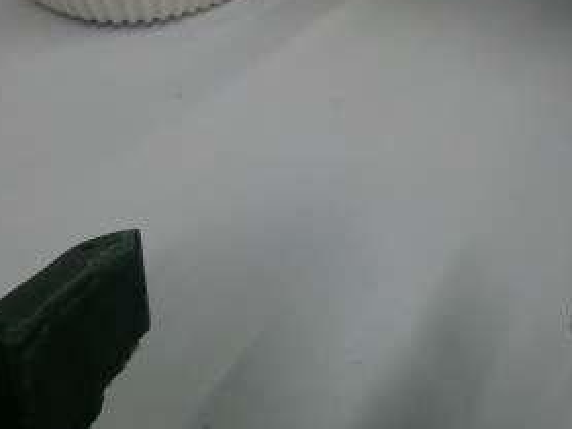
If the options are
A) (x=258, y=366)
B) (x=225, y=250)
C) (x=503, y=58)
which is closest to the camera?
(x=258, y=366)

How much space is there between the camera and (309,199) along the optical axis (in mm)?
163

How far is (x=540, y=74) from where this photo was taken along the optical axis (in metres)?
0.207

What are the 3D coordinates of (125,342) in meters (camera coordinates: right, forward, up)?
(-0.029, 0.084, -0.024)

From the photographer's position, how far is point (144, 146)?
0.579 feet

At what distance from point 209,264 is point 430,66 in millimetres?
142

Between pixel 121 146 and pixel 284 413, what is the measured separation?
0.116 metres

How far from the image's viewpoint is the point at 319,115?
188mm

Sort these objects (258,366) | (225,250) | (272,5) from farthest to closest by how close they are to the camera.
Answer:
(272,5) → (225,250) → (258,366)

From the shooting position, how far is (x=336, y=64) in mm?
207

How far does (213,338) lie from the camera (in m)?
0.133

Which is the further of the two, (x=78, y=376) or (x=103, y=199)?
(x=103, y=199)

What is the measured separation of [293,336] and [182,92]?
0.117 m

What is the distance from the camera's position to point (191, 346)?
132 millimetres

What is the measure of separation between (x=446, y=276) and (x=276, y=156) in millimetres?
78

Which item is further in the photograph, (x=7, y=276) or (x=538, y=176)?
(x=538, y=176)

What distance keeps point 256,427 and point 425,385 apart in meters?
0.049

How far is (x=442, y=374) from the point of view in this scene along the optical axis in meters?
0.127

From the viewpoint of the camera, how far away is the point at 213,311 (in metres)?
0.138

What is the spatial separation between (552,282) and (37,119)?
203 mm

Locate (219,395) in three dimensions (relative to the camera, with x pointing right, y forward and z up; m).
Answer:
(-0.018, 0.124, -0.050)

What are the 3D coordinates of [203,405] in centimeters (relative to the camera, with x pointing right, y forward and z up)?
(-2.2, 12.3, -5.2)

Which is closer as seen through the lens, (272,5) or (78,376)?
(78,376)
